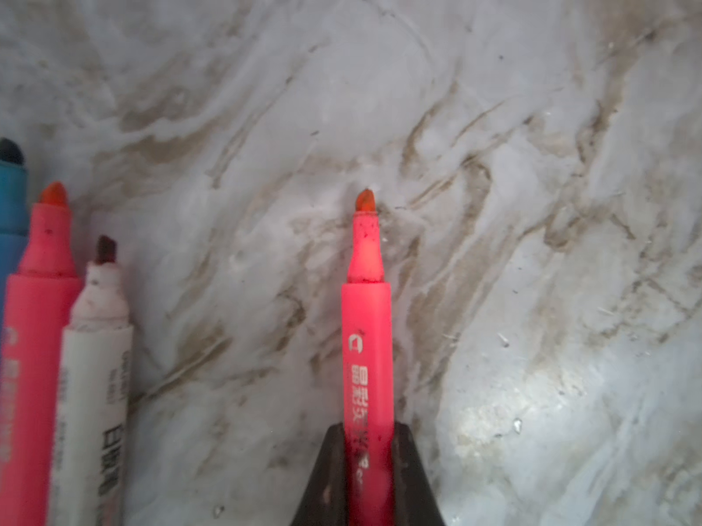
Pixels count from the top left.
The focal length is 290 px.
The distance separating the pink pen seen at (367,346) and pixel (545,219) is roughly 7.0 cm.
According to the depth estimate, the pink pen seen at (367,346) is 8.2 cm from the camera.
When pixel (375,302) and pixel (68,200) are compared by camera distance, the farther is pixel (68,200).
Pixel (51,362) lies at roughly 9.1 cm from the camera.
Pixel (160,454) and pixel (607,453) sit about 14.9 cm from each other.
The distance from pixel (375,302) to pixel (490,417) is 5.6 cm.
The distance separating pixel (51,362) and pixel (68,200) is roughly 4.7 cm.
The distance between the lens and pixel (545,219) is 9.3 cm.
